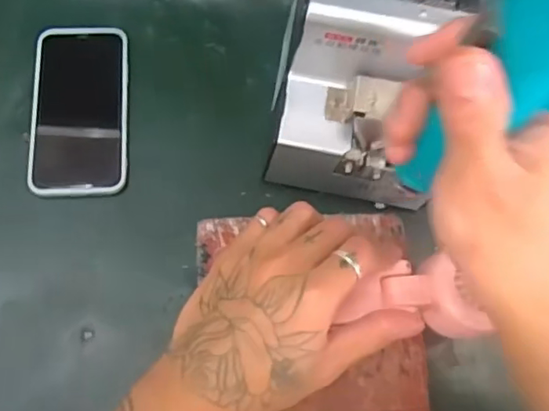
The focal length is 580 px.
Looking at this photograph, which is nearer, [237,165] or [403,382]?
[403,382]

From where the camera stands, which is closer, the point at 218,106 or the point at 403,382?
the point at 403,382

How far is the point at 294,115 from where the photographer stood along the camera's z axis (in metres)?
0.40

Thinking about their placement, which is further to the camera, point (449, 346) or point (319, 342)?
point (449, 346)

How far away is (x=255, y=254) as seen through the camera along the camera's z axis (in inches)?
13.83

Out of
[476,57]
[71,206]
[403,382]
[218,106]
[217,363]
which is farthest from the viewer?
[218,106]

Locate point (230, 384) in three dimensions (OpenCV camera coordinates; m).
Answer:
(-0.025, 0.098, 0.328)

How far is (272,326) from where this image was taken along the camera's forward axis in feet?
1.06

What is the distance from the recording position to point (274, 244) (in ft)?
1.16

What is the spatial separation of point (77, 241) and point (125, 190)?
0.05 meters

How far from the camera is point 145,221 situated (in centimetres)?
43.9

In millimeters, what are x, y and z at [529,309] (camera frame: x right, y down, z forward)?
(113, 46, 279)

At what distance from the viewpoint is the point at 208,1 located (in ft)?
1.63

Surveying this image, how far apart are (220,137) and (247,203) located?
61 mm

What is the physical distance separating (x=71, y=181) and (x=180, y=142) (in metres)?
0.09

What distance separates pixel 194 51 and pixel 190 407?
29.4 centimetres

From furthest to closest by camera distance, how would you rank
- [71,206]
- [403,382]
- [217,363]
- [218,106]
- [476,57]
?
1. [218,106]
2. [71,206]
3. [403,382]
4. [217,363]
5. [476,57]

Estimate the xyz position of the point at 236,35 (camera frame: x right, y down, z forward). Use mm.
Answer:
(-33, -147, 492)

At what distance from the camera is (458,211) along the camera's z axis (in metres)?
0.26

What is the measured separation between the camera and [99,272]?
42.5 cm

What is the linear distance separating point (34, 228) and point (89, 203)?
44 millimetres

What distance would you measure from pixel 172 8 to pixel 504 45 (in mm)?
344

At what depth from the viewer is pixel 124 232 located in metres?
0.43
